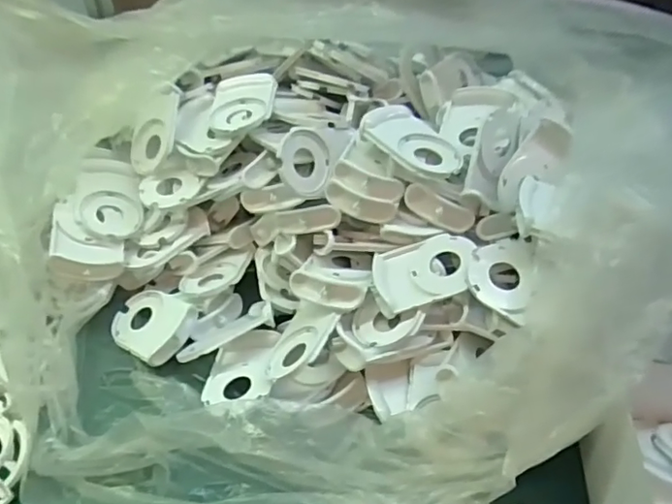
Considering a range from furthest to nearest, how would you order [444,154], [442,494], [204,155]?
1. [204,155]
2. [444,154]
3. [442,494]

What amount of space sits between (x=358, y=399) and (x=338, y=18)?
334mm

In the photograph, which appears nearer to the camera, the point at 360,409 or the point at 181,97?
the point at 360,409

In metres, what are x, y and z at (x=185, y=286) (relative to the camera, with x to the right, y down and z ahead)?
(-0.136, 0.032, 0.498)

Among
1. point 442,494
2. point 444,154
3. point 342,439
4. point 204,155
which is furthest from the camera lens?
point 204,155

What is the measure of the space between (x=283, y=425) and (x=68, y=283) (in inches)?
9.31

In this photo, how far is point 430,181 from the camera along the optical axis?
0.42 meters

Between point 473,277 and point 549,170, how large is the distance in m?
0.11

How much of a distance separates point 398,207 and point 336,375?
0.14 m

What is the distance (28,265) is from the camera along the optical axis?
0.48 meters

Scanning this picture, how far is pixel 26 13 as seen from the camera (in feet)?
1.78

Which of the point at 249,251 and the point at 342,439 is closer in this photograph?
the point at 342,439

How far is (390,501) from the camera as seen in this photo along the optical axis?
0.34 meters

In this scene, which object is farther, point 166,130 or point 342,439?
point 166,130

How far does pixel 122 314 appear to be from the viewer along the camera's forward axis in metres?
0.50

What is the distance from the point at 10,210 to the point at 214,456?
259mm

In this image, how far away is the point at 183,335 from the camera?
1.504 ft

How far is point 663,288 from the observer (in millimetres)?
348

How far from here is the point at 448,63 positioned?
53.9 centimetres

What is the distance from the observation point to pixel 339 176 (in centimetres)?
43.8

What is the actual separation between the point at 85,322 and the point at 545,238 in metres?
0.38

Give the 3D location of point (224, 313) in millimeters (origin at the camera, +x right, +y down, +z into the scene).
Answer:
(-99, 55, 488)

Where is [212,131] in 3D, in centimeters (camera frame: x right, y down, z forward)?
(-10.9, -10.7, 49.7)
